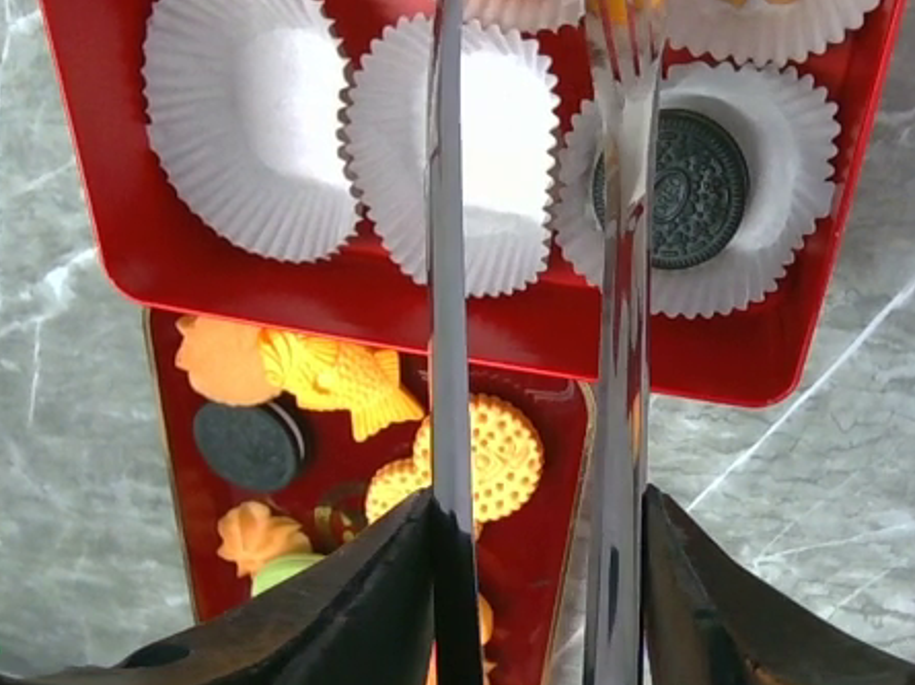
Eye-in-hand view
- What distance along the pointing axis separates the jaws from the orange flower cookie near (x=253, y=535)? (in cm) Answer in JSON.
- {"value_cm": 9.8}
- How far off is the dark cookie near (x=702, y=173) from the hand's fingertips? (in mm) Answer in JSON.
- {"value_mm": 124}
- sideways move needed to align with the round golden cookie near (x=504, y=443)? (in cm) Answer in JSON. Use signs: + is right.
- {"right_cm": -1.9}
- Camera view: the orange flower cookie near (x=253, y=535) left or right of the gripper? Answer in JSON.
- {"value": "left"}
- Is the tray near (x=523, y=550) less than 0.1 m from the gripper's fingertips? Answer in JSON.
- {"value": false}
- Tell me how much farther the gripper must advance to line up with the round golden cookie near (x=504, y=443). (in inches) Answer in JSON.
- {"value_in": 3.8}
